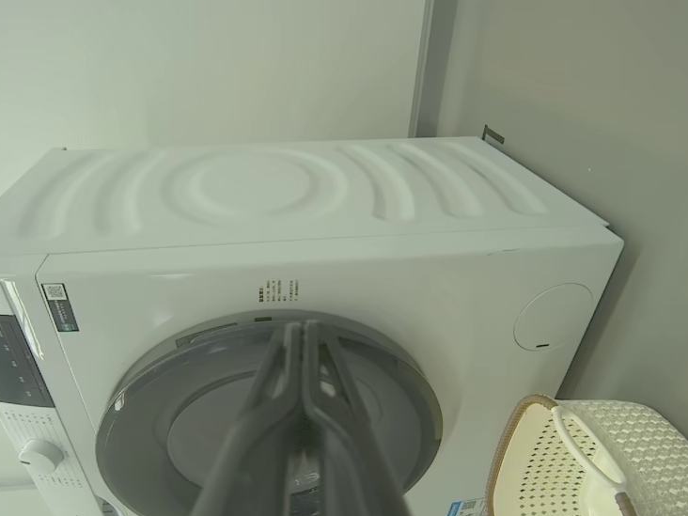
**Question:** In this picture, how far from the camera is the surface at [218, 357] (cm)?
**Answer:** 50.5 centimetres

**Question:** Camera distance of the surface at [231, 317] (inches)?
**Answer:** 20.7 inches

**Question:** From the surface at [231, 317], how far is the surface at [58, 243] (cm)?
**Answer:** 20.7 centimetres

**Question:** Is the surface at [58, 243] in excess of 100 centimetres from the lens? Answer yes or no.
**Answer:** no

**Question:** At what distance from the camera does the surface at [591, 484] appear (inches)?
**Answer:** 25.8 inches

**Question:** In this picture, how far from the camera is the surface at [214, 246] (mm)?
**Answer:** 489 millimetres

